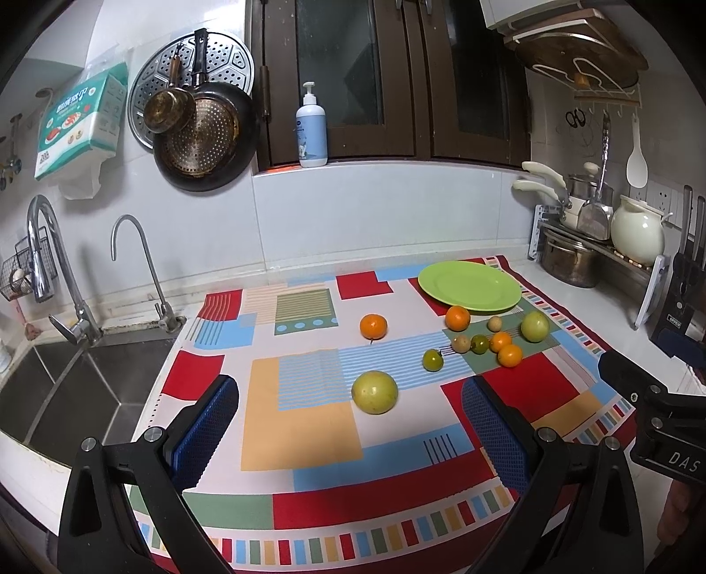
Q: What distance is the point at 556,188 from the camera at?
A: 54.1 cm
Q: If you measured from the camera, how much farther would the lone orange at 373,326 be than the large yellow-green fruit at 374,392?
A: 12.3 cm
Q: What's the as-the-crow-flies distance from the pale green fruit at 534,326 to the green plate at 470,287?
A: 19.5 cm
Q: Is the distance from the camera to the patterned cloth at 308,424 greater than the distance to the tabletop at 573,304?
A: no
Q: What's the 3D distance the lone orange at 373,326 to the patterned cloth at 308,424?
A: 16.9 cm
